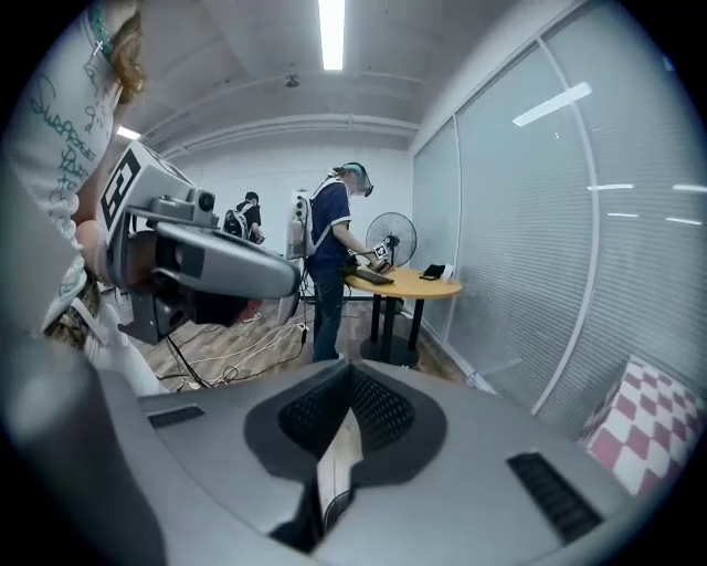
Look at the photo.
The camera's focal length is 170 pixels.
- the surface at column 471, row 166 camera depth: 42.0 in
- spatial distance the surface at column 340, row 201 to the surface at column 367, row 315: 66.4 in
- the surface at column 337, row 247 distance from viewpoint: 39.2 in
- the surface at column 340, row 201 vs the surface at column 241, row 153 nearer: The surface at column 340, row 201
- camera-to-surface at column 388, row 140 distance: 88.0 in
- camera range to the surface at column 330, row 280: 39.5 in
